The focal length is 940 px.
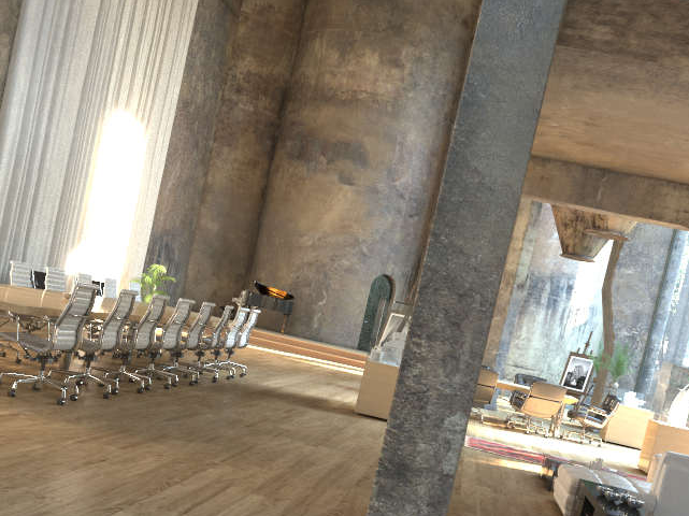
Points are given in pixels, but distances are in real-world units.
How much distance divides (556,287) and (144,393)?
18.3 metres

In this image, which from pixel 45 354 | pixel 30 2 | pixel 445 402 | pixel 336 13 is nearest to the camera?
pixel 445 402

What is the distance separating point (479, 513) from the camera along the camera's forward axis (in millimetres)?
6875

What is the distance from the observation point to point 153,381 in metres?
10.9

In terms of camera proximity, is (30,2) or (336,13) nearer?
(30,2)

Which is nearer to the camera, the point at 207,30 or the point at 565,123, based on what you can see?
the point at 565,123

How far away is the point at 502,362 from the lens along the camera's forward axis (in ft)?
61.9

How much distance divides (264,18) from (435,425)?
2456 cm

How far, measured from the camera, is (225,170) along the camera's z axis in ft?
91.9

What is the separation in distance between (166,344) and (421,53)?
1864cm

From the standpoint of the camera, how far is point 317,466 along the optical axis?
7.42 m

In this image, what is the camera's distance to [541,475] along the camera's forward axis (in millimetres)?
9594

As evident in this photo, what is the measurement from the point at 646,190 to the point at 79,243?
38.5ft

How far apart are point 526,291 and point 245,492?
21.0m

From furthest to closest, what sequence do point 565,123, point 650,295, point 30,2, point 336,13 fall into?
point 336,13
point 650,295
point 30,2
point 565,123

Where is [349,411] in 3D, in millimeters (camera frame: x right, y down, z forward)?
(72, 2024, 12382)

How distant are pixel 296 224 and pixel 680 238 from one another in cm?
1093

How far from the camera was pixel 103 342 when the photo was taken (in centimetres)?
869

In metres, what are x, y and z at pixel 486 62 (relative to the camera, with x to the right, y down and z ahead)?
(0.78, -1.06, 5.43)

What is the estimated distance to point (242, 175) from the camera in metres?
28.3

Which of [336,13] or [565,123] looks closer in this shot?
[565,123]

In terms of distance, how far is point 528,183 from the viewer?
42.6 ft

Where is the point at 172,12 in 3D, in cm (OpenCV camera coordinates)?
(-392, -552, 2247)
